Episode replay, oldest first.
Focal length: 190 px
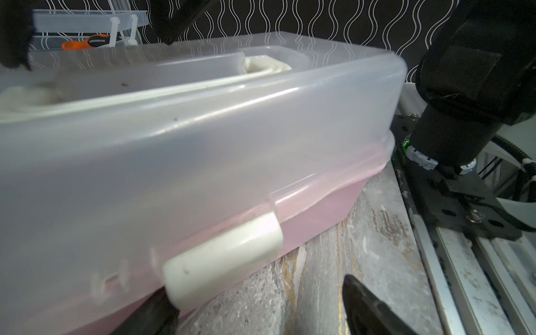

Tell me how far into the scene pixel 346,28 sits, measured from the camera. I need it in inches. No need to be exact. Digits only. 16
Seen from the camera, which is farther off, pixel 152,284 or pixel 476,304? pixel 476,304
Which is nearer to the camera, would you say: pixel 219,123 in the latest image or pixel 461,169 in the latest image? pixel 219,123 in the latest image
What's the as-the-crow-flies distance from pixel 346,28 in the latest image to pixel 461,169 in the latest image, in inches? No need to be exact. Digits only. 13
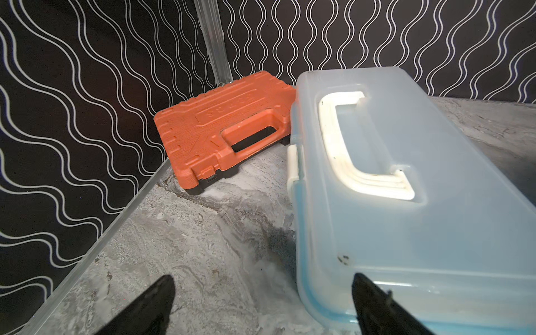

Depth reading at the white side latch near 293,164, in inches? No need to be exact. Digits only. 7
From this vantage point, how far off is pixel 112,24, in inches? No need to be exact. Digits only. 11
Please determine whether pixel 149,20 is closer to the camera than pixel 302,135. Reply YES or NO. NO
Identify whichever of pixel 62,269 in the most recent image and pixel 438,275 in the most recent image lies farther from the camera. pixel 62,269 in the most recent image
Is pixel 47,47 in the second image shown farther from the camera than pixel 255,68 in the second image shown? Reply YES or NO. NO
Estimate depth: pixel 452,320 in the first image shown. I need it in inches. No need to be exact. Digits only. 5
